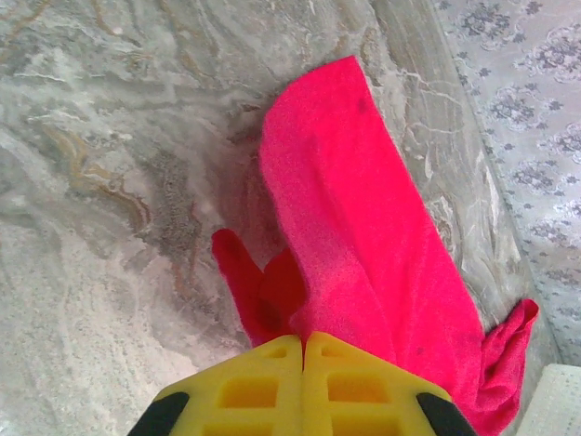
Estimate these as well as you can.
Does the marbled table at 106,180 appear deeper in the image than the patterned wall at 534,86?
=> no
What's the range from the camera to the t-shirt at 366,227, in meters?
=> ~0.354 meters
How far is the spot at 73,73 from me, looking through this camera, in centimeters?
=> ~21.2 centimeters
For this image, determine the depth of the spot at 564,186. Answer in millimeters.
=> ~475 millimeters
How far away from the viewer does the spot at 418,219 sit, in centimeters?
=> ~39.9 centimeters
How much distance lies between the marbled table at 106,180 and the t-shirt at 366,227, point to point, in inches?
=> ~9.0 inches
